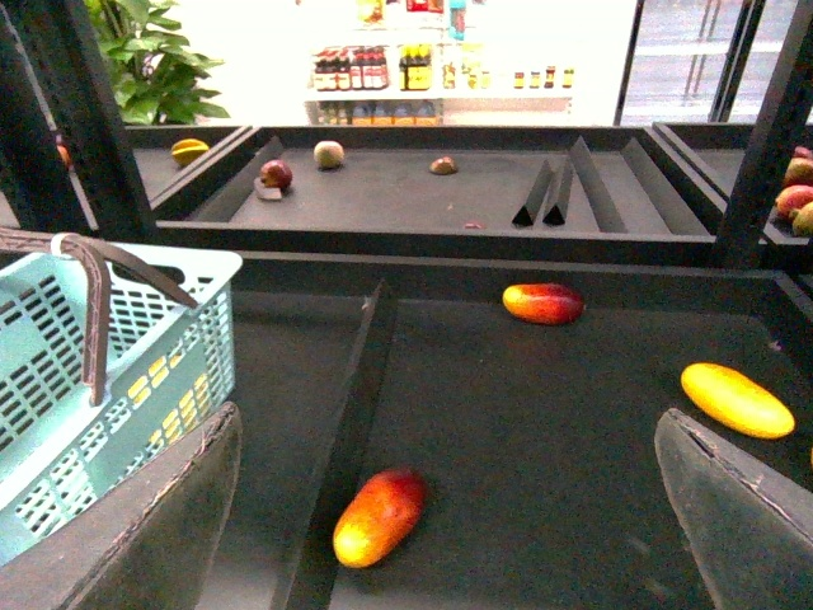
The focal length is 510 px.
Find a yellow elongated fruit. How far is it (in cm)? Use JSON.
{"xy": [737, 400], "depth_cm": 59.6}
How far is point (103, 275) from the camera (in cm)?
40.1
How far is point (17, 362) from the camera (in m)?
0.610
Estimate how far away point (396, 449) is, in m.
0.612
